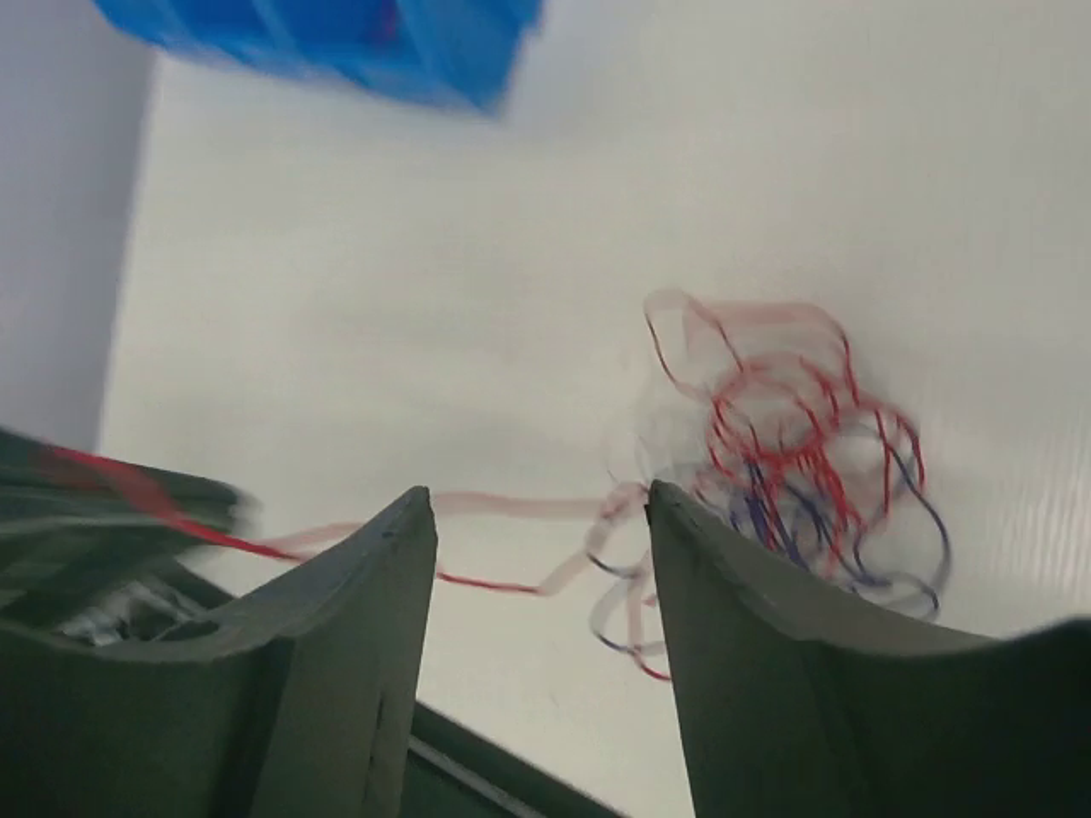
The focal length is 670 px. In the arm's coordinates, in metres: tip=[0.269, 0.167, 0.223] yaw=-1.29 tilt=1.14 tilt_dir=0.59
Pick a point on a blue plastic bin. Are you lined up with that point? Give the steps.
Blue plastic bin: at (430, 51)
Where the gripper would land if lowered straight down: (778, 511)
Error right in the picture ≈ -0.143 m
Error up in the picture ≈ 0.245 m
Picture right, in the arm's axes = (cos(yaw), sin(yaw)) = (cos(-1.29), sin(-1.29)) = (0.277, -0.961)
Picture up, in the arm's axes = (-sin(yaw), cos(yaw)) = (0.961, 0.277)
Move = error right · picture right + error up · picture up = -0.143 · (0.277, -0.961) + 0.245 · (0.961, 0.277) = (0.196, 0.205) m
Goal = tip + move = (0.269, 0.167) + (0.196, 0.205) = (0.465, 0.372) m
Distance to move = √(0.196² + 0.205²) = 0.284 m
Lined up (within 0.02 m)? 0.284 ≥ 0.02, so no
